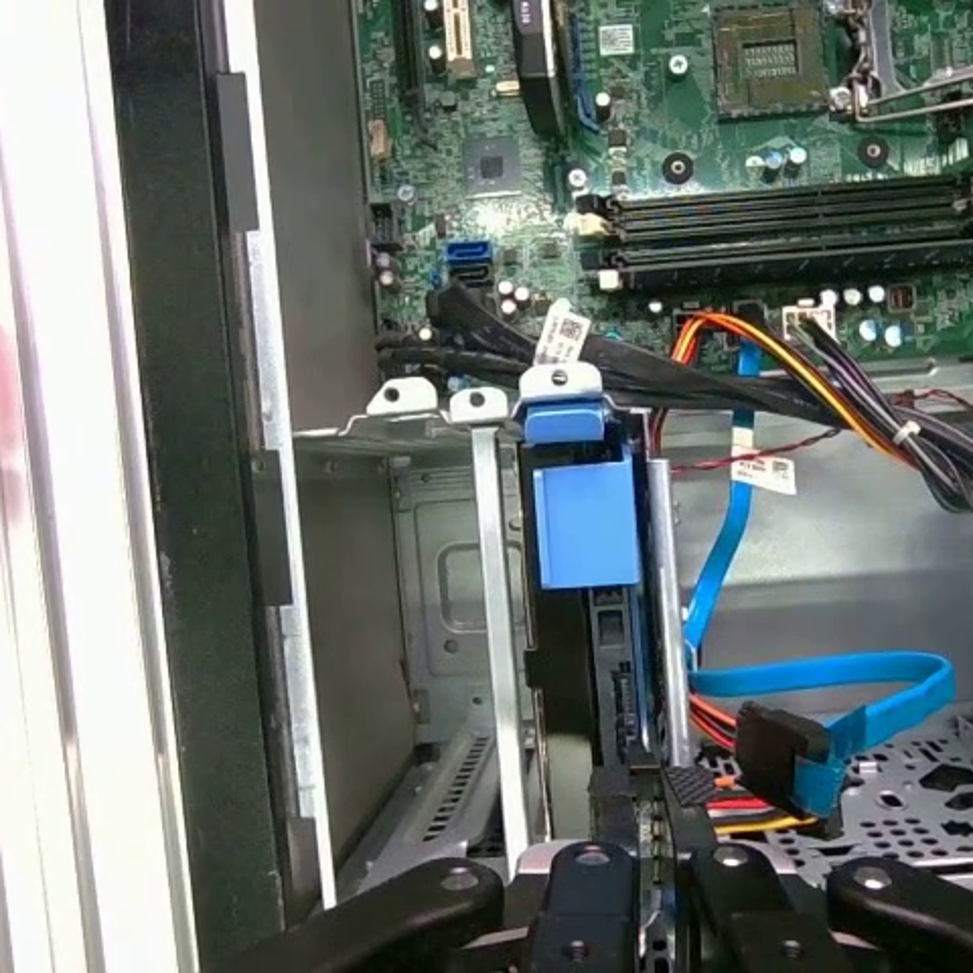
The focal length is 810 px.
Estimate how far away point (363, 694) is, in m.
0.256
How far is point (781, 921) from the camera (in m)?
0.093
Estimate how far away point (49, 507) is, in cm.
34.0
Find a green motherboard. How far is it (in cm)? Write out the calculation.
Location: (696, 100)
Edges: (369, 180), (961, 180)
Apparent span = 961 - 369 = 592 px
Physical span ~ 22.5 cm
Depth = focal length * physical span / apparent span = 810 * 22.5 / 592 = 30.8 cm
